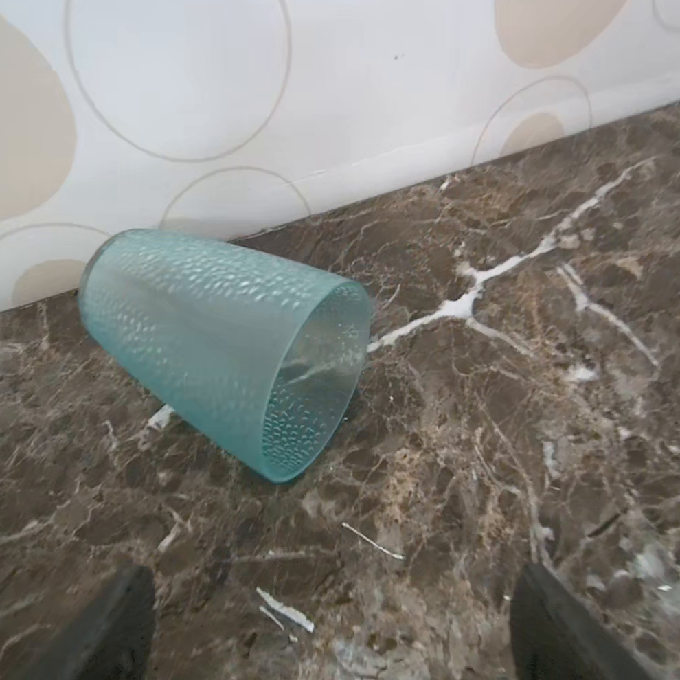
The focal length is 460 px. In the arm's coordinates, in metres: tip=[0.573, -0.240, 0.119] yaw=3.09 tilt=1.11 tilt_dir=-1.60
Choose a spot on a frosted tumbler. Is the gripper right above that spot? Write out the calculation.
Frosted tumbler: pixel (238, 330)
Going straight down, the gripper lands at: (342, 636)
Offset right in the image ≈ -0.034 m
Offset up in the image ≈ 0.079 m
Image right, in the arm's axes = (cos(yaw), sin(yaw)) = (cos(3.09), sin(3.09)) = (-0.999, 0.052)
Image up, in the arm's axes = (-sin(yaw), cos(yaw)) = (-0.052, -0.999)
Move = offset right · image right + offset up · image up = -0.034 · (-0.999, 0.052) + 0.079 · (-0.052, -0.999) = (0.030, -0.081) m
Goal = tip + move = (0.573, -0.240) + (0.030, -0.081) = (0.603, -0.321) m
Length of the move = √(0.030² + (-0.081)²) = 0.086 m
Lined up (within 0.02 m)? 0.086 ≥ 0.02, so no
